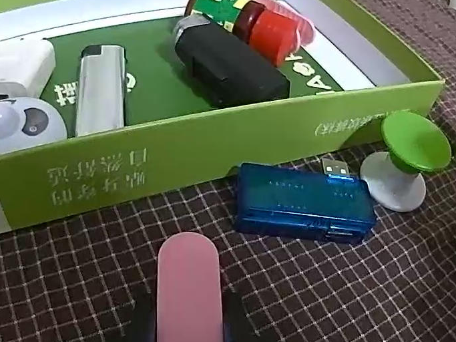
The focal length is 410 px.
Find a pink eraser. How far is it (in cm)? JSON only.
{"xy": [187, 263], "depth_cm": 11.5}
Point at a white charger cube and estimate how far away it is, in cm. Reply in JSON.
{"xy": [17, 70], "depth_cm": 16.4}
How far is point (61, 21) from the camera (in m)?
0.223
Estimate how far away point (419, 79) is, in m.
0.180
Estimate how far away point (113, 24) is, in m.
0.229
